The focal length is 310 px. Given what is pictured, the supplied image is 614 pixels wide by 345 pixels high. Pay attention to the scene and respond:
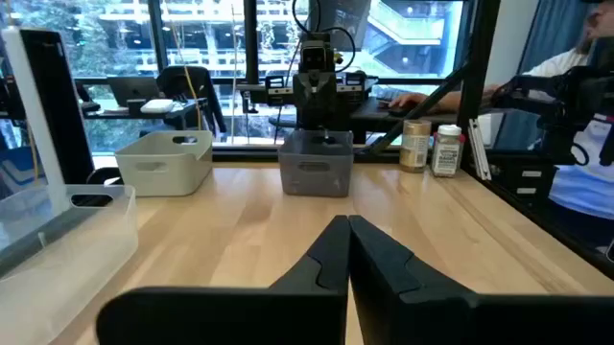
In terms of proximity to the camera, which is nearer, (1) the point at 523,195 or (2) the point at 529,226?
(2) the point at 529,226

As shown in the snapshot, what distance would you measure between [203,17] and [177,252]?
10.422 feet

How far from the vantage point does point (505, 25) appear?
2783mm

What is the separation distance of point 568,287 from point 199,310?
17.90 inches

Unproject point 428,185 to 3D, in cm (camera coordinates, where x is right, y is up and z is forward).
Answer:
(24.3, -1.9, 63.4)

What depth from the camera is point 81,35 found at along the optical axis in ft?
9.687

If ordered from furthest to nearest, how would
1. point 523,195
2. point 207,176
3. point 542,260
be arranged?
1. point 523,195
2. point 207,176
3. point 542,260

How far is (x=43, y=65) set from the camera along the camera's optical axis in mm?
1115

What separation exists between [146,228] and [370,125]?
784 mm

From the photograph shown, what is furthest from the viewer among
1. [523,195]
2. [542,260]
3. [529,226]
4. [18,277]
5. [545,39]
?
[545,39]

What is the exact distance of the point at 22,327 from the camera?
0.265m

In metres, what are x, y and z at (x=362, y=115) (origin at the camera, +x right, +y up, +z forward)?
(0.180, 0.208, 1.064)

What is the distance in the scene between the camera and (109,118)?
6.315 feet

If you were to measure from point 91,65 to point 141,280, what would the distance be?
3.553 metres

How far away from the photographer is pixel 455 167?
666 mm

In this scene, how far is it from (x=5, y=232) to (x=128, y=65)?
330.4 centimetres

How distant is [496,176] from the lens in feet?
2.353

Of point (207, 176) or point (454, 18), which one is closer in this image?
point (207, 176)

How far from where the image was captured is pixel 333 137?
27.40 inches

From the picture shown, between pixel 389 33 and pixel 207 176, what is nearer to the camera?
pixel 207 176

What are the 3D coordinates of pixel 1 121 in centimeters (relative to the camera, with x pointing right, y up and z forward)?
(-226.2, 40.3, 226.0)

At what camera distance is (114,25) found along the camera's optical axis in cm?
295.0

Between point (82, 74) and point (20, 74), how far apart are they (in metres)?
2.406
